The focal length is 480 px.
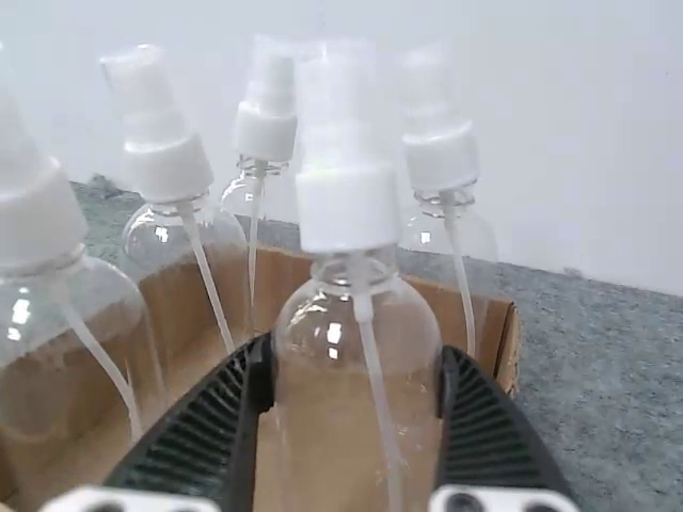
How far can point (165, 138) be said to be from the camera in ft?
0.47

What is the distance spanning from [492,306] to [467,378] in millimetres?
96

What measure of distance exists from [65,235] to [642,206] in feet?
1.02

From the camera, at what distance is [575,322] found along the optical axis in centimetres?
28.3

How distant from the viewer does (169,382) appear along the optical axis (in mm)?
225

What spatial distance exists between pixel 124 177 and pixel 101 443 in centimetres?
30.1

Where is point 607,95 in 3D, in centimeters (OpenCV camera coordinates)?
(14.9, -9.4, 28.2)

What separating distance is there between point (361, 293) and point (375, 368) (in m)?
0.02

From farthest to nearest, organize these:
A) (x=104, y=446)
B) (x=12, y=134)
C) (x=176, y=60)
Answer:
(x=176, y=60) > (x=104, y=446) > (x=12, y=134)

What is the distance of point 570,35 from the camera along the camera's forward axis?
0.905 feet

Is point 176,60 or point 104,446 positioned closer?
point 104,446

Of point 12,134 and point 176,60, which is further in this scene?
point 176,60

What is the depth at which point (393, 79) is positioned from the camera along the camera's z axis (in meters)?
0.32

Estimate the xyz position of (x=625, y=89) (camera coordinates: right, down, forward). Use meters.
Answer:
(0.157, -0.096, 0.277)

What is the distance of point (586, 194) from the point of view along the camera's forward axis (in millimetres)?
309

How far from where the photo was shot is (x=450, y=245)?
0.580ft

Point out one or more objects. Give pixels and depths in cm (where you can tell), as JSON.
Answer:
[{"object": "cardboard box", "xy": [502, 332], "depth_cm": 20.3}, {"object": "clear bottle", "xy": [358, 309]}]

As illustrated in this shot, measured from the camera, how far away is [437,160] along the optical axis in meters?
0.15
